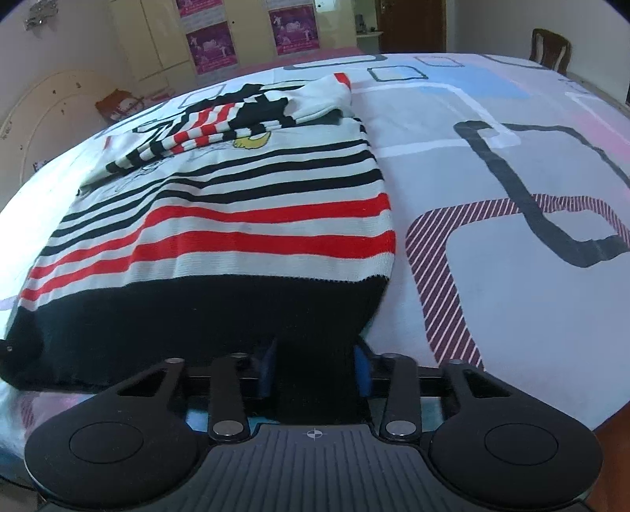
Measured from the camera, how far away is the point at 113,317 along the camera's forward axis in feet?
0.587

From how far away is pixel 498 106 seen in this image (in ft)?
1.128

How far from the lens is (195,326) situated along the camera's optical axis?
171 mm

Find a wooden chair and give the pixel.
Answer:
(549,45)

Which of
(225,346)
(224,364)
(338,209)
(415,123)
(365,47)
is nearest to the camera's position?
(224,364)

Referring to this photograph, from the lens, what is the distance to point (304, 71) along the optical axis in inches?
21.32

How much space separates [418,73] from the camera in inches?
18.26

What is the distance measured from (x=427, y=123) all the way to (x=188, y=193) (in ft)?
0.948

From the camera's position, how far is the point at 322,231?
0.688 feet

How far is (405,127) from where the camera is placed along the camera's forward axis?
0.309 metres

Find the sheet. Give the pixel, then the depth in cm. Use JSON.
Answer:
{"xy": [512, 177], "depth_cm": 23.0}

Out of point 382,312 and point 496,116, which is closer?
point 382,312

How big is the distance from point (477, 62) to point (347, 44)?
7.065 feet

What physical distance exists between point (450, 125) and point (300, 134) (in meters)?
0.187

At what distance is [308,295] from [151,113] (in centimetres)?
71.0

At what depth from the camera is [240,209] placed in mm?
239

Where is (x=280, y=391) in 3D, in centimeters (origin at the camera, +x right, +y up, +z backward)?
(-1.7, -5.5, -12.7)

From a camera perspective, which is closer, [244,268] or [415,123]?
[244,268]

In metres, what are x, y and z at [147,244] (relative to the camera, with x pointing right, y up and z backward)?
(-0.143, 0.024, -0.218)
